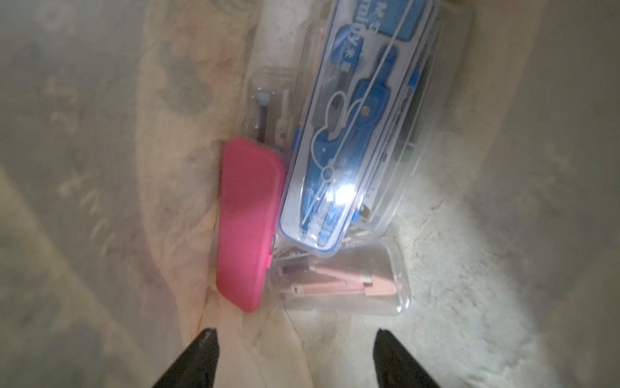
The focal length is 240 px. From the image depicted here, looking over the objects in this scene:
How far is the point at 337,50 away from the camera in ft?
0.45

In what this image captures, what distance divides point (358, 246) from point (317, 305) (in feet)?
0.22

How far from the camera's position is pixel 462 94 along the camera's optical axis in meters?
0.14

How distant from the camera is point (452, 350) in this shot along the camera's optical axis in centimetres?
13.2

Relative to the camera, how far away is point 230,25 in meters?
0.15

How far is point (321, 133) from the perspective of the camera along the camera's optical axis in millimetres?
152

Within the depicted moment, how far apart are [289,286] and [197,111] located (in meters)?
0.15

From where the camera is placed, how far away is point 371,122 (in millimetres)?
143

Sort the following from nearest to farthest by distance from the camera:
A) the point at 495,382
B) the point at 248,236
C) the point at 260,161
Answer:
the point at 495,382 → the point at 260,161 → the point at 248,236

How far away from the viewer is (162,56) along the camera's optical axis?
118 millimetres

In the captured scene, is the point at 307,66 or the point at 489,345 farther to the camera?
the point at 307,66

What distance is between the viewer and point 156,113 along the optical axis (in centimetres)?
12.3

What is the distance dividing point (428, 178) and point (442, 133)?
26 millimetres

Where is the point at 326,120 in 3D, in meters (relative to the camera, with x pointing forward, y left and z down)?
(0.149, -0.009, -0.041)

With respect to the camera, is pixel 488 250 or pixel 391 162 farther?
pixel 391 162

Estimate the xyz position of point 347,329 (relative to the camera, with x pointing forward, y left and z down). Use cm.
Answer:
(19.3, -3.0, 10.1)

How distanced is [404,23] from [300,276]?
0.18 meters

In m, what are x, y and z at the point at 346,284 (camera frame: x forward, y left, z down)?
(0.187, -0.027, 0.065)

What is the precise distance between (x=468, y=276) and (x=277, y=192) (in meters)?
0.12

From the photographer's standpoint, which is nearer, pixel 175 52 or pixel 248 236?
pixel 175 52

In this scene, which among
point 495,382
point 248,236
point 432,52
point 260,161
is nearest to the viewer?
point 495,382

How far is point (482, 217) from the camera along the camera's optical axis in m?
0.12
